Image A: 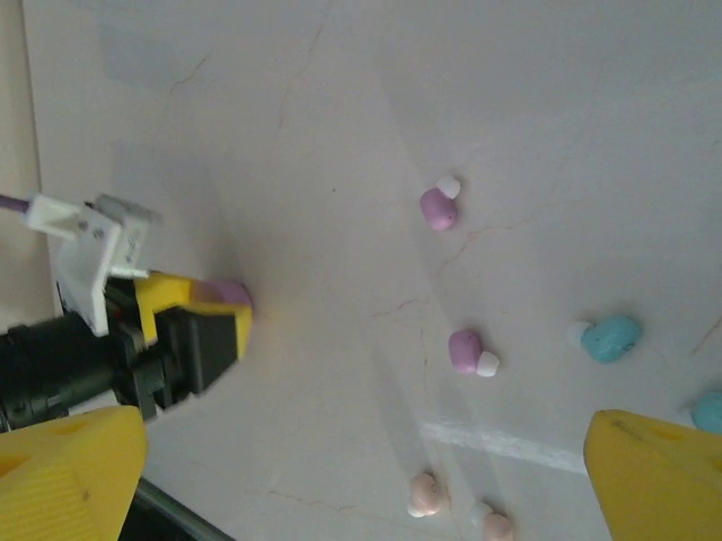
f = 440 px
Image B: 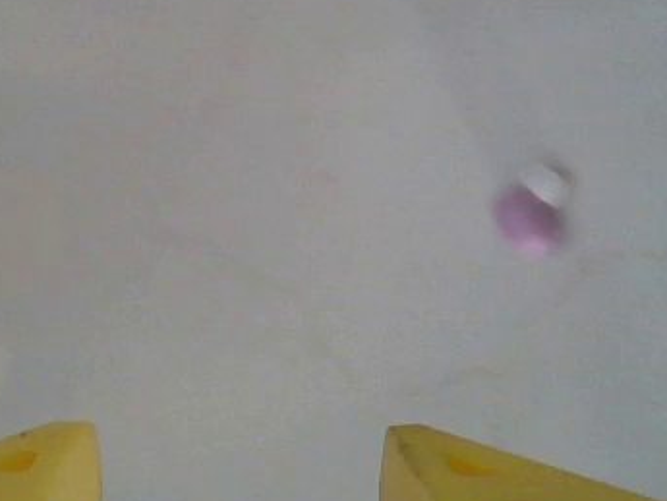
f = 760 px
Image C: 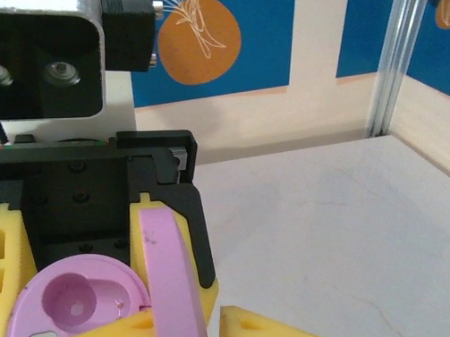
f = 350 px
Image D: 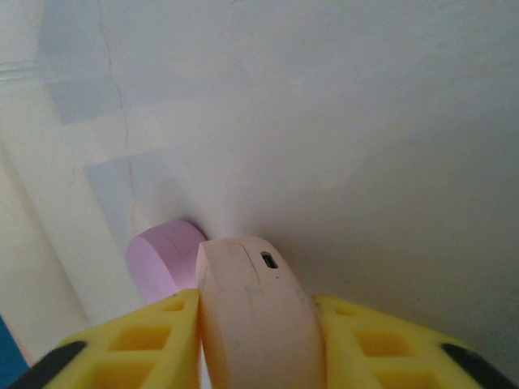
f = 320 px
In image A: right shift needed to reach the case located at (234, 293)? No
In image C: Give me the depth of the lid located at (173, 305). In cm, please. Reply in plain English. 6.4 cm from the camera.
